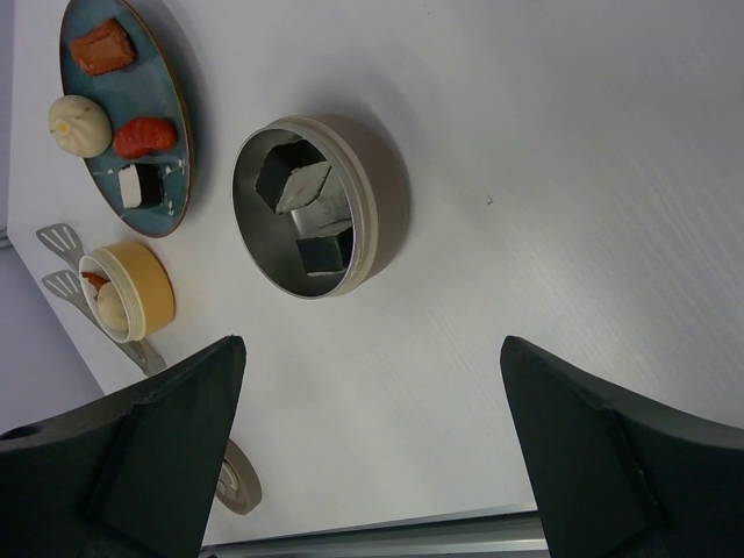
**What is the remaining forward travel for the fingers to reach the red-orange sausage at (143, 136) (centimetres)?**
around 26.9 centimetres

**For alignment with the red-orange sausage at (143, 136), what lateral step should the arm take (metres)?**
left 0.199 metres

